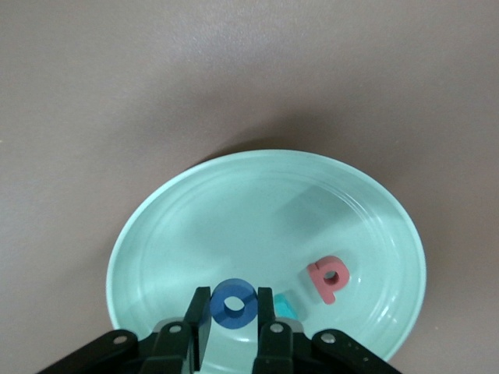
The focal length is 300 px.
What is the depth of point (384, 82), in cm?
17.1
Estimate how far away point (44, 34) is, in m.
0.155
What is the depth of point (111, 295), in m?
0.179
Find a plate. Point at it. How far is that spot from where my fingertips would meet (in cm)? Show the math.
Where the fingertips would meet: at (232, 304), depth: about 16.4 cm
Plate: at (253, 216), depth: about 19.0 cm
Forward = object depth - fingertip depth = 19.0 - 16.4 = 2.6 cm
Right of the fingertips: about 1.1 cm
Down from the fingertips: about -4.6 cm
Straight-line distance = sqrt(forward^2 + right^2 + down^2) = sqrt(2.6^2 + 1.1^2 + (-4.6)^2) = 5.4 cm
